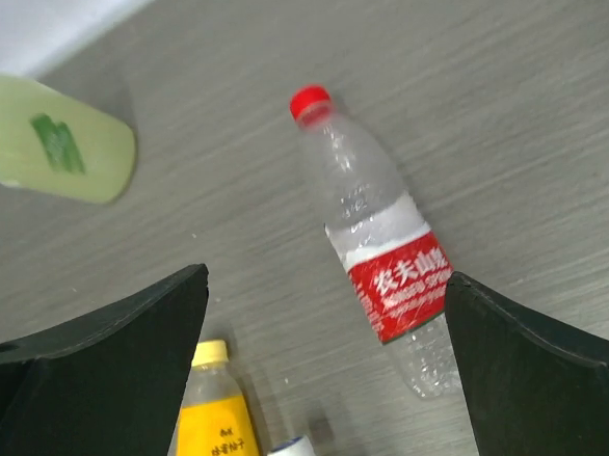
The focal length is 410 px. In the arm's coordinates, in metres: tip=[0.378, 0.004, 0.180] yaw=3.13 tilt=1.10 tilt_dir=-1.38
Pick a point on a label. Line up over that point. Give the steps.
Label: pixel (399, 286)
Where the gripper would land: (388, 289)
Offset right in the picture ≈ 0.006 m
Offset up in the picture ≈ 0.001 m
Picture right, in the arm's axes = (cos(yaw), sin(yaw)) = (cos(3.13), sin(3.13)) = (-1.000, 0.012)
Picture up, in the arm's axes = (-sin(yaw), cos(yaw)) = (-0.012, -1.000)
Move = offset right × picture right + offset up × picture up = 0.006 × (-1.000, 0.012) + 0.001 × (-0.012, -1.000) = (-0.006, -0.001) m
New position = tip + move = (0.378, 0.004) + (-0.006, -0.001) = (0.372, 0.003) m
Length of the move = √((-0.006)² + (-0.001)²) = 0.006 m
Lined up before the move (within 0.02 m)? 0.006 < 0.02, so yes
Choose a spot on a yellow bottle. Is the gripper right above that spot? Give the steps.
Yellow bottle: pixel (217, 447)
Where the gripper would land: (388, 289)
Offset right in the picture ≈ -0.127 m
Offset up in the picture ≈ -0.108 m
Picture right, in the arm's axes = (cos(yaw), sin(yaw)) = (cos(3.13), sin(3.13)) = (-1.000, 0.012)
Picture up, in the arm's axes = (-sin(yaw), cos(yaw)) = (-0.012, -1.000)
Move = offset right × picture right + offset up × picture up = -0.127 × (-1.000, 0.012) + (-0.108) × (-0.012, -1.000) = (0.128, 0.106) m
New position = tip + move = (0.378, 0.004) + (0.128, 0.106) = (0.506, 0.110) m
Length of the move = √(0.128² + 0.106²) = 0.166 m
Lined up (within 0.02 m)? 0.166 ≥ 0.02, so no
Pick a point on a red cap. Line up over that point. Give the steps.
Red cap: pixel (312, 95)
Where the gripper would land: (388, 289)
Offset right in the picture ≈ -0.058 m
Offset up in the picture ≈ 0.142 m
Picture right, in the arm's axes = (cos(yaw), sin(yaw)) = (cos(3.13), sin(3.13)) = (-1.000, 0.012)
Picture up, in the arm's axes = (-sin(yaw), cos(yaw)) = (-0.012, -1.000)
Move = offset right × picture right + offset up × picture up = -0.058 × (-1.000, 0.012) + 0.142 × (-0.012, -1.000) = (0.056, -0.143) m
New position = tip + move = (0.378, 0.004) + (0.056, -0.143) = (0.434, -0.139) m
Length of the move = √(0.056² + (-0.143)²) = 0.154 m
Lined up before the move (within 0.02 m)? 0.154 ≥ 0.02, so no
